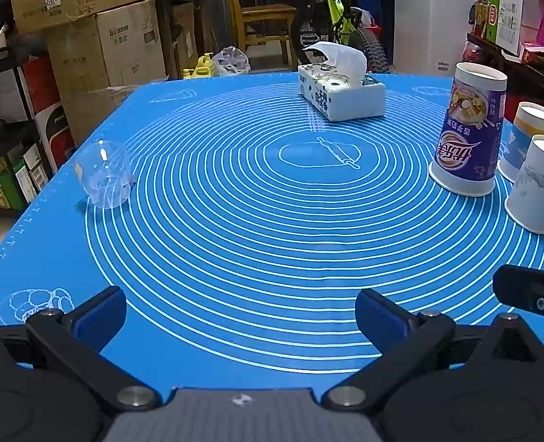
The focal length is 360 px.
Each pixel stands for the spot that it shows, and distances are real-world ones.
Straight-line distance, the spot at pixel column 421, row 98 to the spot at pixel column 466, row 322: 45.0 centimeters.
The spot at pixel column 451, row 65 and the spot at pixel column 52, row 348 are 172.9 centimeters apart.
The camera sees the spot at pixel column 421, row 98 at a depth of 55.2 centimeters.
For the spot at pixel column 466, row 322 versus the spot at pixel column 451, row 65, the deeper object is the spot at pixel column 451, row 65.
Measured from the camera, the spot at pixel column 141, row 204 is 34.5 centimeters away.
